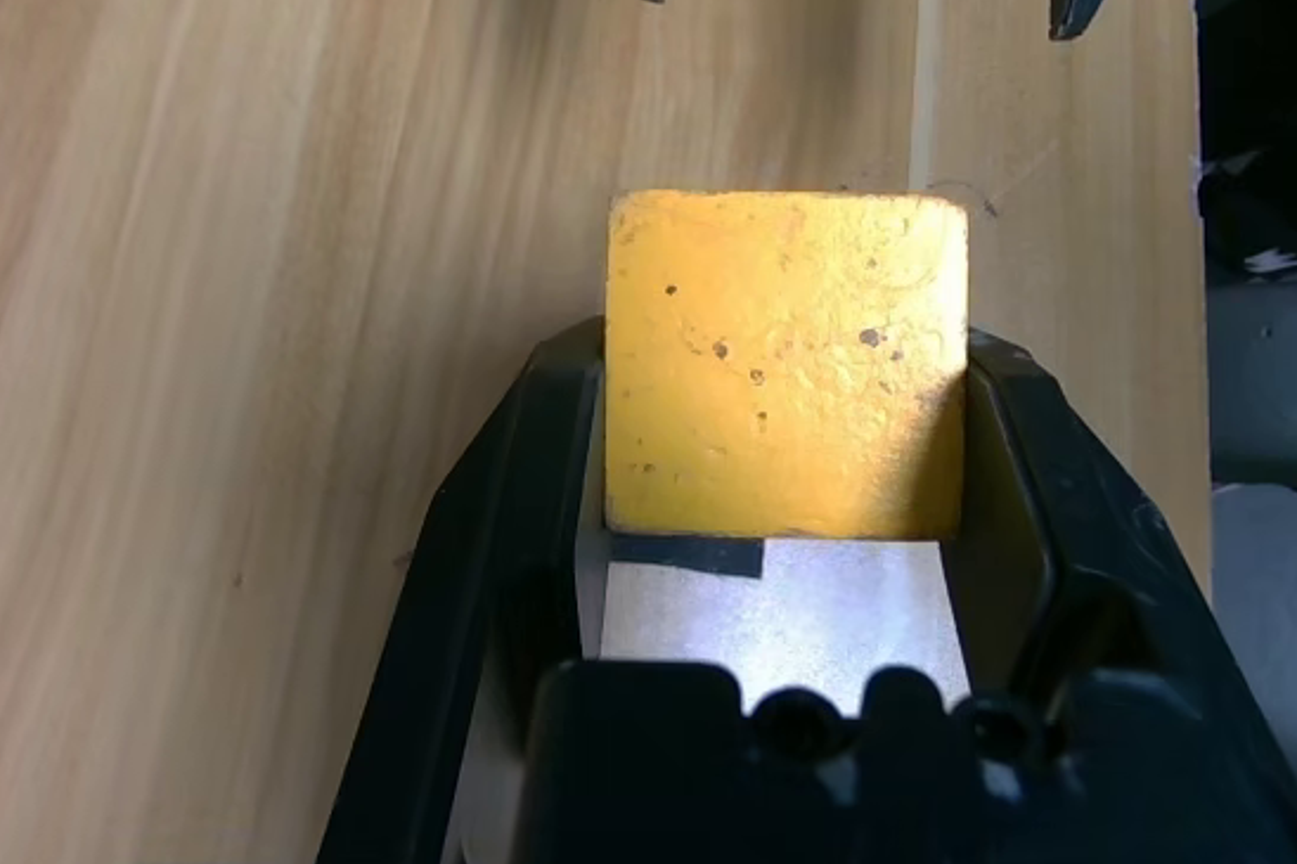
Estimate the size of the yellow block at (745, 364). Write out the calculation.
Physical size ≈ 4.0 cm
Opposite edges: (605, 362), (963, 368)
Size in the image = √((963 - 605)² + (368 - 362)²) = 358 px
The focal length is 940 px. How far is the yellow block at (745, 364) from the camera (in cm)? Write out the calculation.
Depth = focal length · physical size / size in the image = 940 · 4.0 / 358 = 10.5 cm
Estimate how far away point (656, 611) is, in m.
0.228
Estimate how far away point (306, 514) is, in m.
0.222
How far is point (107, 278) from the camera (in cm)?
22.7
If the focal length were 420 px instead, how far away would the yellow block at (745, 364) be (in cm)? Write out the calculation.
Depth = focal length · physical size / size in the image = 420 · 4.0 / 358 = 4.7 cm
